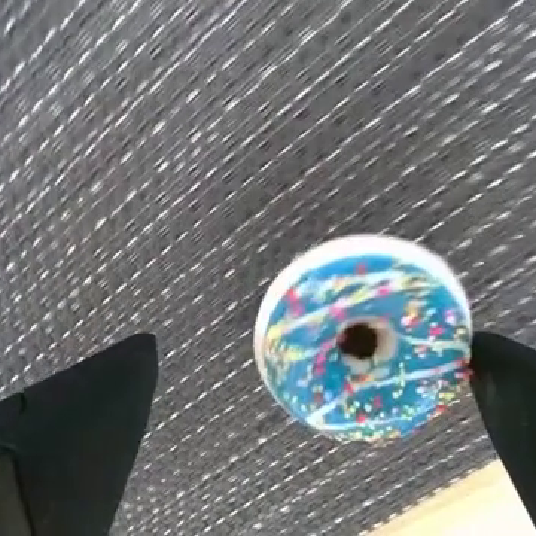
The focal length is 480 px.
Q1. Is the tiny teal donut at x=364, y=317 more than 2 centimeters wide, edge to edge?
A1. yes

Q2. How far back from the lens is the tiny teal donut at x=364, y=317?
A2. around 10.1 centimeters

